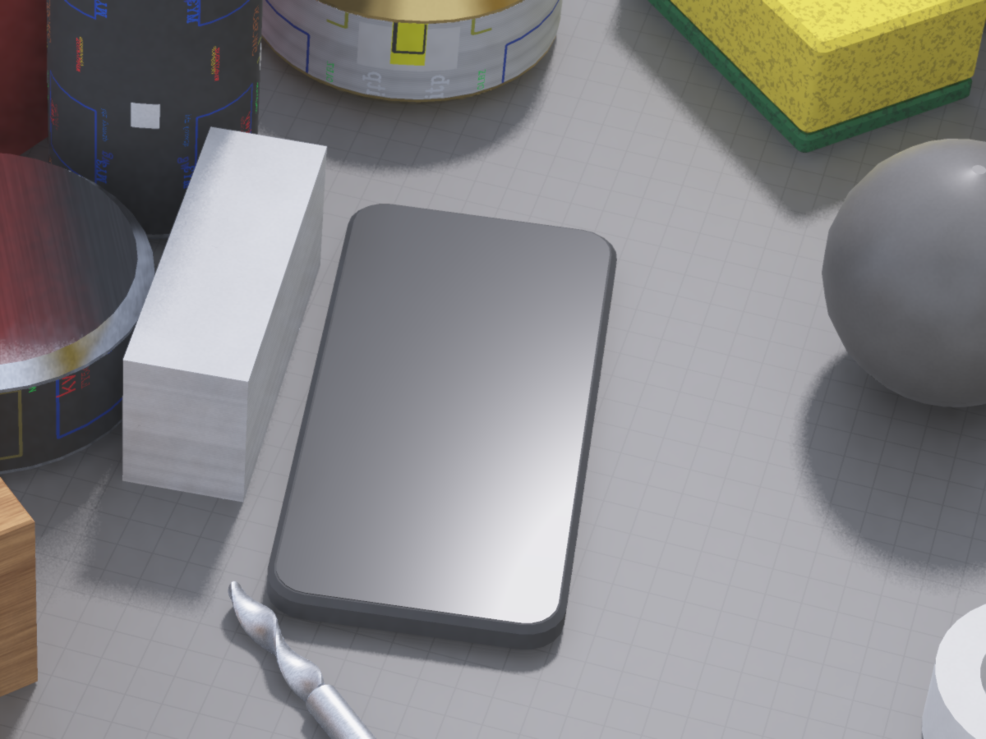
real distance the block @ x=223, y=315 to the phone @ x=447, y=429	2.4 inches
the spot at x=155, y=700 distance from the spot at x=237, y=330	3.6 inches
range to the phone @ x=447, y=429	33.4 inches
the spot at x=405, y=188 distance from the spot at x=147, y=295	4.2 inches
